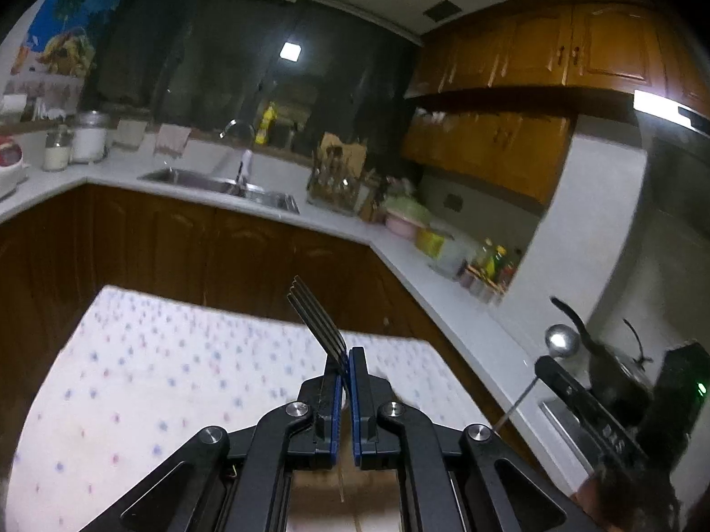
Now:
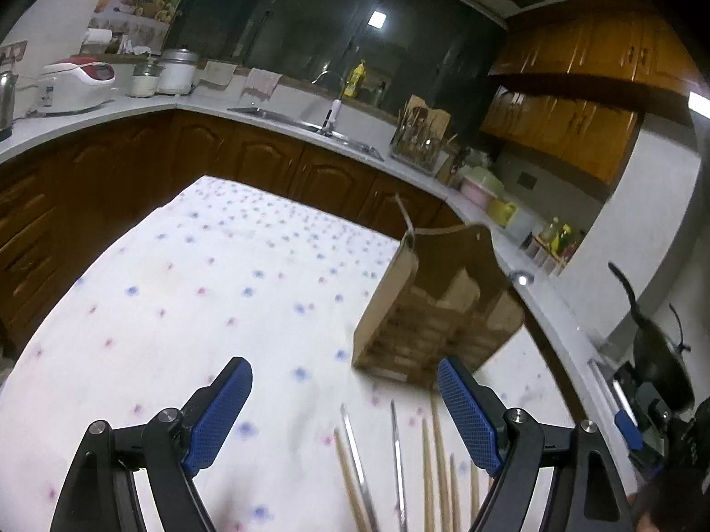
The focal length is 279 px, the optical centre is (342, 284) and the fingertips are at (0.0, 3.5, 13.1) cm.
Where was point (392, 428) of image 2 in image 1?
out of view
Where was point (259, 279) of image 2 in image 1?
[164, 433]
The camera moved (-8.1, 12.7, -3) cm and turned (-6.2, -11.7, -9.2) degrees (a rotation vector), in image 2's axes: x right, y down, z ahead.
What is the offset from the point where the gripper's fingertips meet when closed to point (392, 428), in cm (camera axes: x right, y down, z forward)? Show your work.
In image 1: out of view, so can't triangulate
Estimated depth ~ 24.8 cm
Right of the camera ~ 5.0 cm
Down from the camera ~ 14.4 cm
Offset = (right, down, depth) - fingertips = (5.0, 14.4, 24.8) - (0.0, 3.5, 13.1) = (5.0, 10.9, 11.7) cm
Between the fingers? no
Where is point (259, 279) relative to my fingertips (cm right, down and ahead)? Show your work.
In image 1: (164, 433)
Lens distortion: too large to triangulate
Estimated depth ~ 34.1 cm
Right of the camera ~ -10.5 cm
Down from the camera ~ -0.6 cm
Offset = (right, down, depth) - fingertips = (-10.5, -0.6, 34.1) - (0.0, 3.5, 13.1) = (-10.5, -4.1, 21.0) cm
Between the fingers? no
